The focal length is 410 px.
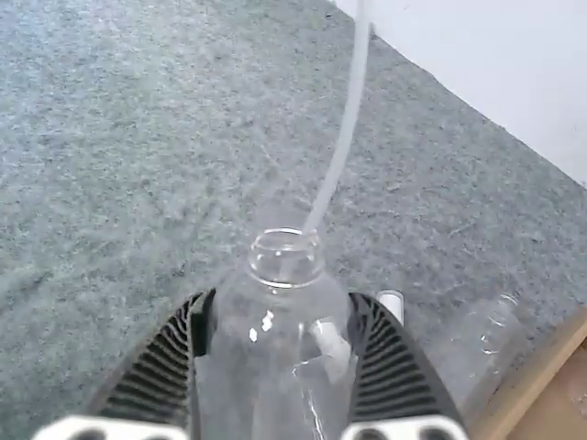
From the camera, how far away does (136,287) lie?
0.239 m

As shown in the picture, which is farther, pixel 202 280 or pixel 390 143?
pixel 390 143

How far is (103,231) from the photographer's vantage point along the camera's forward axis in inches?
9.99

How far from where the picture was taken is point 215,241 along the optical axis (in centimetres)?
26.3

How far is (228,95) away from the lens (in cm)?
33.9

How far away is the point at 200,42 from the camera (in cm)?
37.3

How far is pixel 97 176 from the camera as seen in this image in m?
0.275

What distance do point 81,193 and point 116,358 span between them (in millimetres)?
111

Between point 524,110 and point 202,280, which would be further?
point 524,110

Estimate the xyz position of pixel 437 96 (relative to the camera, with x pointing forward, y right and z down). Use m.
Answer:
(0.405, 0.133, -0.121)

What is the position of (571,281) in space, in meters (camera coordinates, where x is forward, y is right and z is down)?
(0.304, 0.198, 0.045)

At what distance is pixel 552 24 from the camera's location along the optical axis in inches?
13.97

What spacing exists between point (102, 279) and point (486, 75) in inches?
14.87

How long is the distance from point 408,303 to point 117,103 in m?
0.256

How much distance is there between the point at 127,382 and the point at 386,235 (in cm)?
22.8

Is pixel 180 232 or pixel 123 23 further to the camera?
pixel 123 23

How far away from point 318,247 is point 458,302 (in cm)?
9.9

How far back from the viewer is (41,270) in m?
0.234

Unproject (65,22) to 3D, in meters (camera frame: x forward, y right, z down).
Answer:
(0.356, -0.203, -0.171)

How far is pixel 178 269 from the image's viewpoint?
24.9 centimetres

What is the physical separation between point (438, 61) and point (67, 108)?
13.58 inches
